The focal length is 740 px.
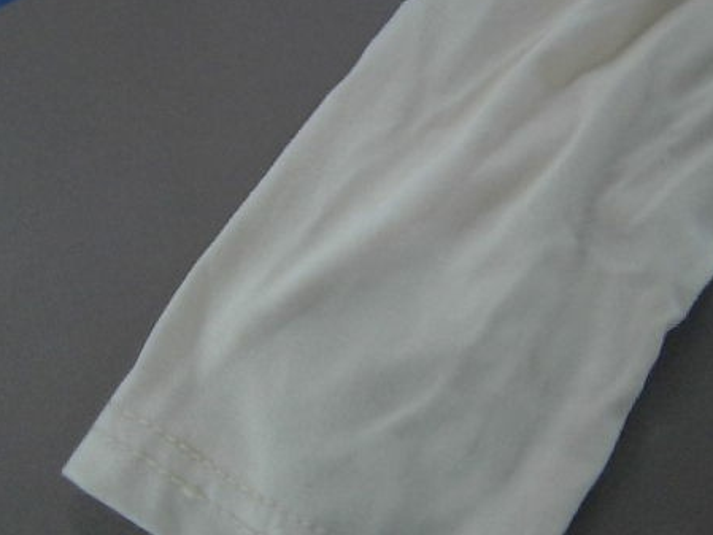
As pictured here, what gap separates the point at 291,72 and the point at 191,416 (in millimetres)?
90

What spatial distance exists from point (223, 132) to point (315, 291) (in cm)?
5.0

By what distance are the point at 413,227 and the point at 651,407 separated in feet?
0.218

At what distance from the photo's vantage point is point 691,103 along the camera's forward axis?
17.0cm

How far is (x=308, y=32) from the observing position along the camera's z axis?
19.3cm

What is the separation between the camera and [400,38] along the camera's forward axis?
18.6 cm

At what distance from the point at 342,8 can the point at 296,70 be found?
21 mm

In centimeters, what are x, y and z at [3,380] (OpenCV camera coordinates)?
(-8.5, 2.7, 18.2)

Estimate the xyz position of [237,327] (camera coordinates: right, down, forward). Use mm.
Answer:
(-28, 14, 173)

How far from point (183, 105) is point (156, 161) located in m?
0.016

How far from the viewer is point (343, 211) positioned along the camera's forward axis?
0.582 ft

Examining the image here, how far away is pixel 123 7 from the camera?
0.662 ft

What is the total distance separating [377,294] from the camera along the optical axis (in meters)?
0.171

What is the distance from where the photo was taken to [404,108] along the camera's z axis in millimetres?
182

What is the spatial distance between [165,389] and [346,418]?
42 millimetres

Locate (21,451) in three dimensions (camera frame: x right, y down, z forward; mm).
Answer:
(-79, 43, 178)

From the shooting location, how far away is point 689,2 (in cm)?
17.6

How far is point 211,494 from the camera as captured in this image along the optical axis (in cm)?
16.5

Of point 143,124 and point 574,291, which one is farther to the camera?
point 143,124

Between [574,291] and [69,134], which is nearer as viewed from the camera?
[574,291]

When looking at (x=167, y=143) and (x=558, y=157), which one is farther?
(x=167, y=143)
